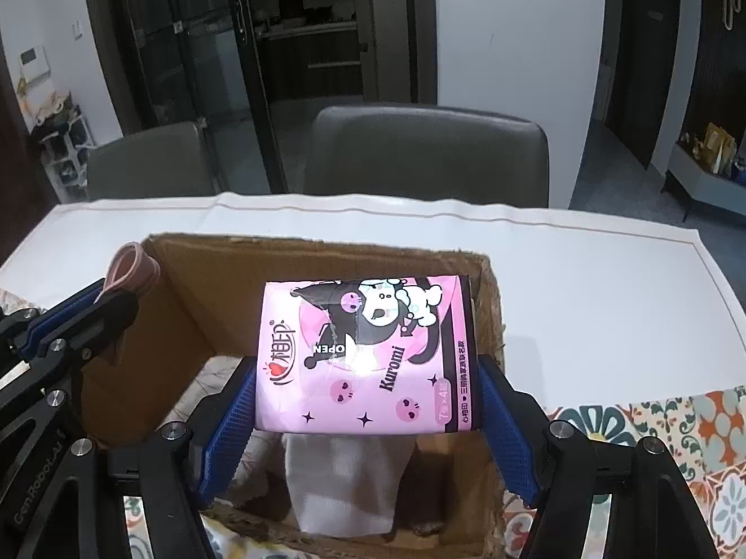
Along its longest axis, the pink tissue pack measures 6.8 cm.
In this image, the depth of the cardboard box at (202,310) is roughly 25.6 cm.
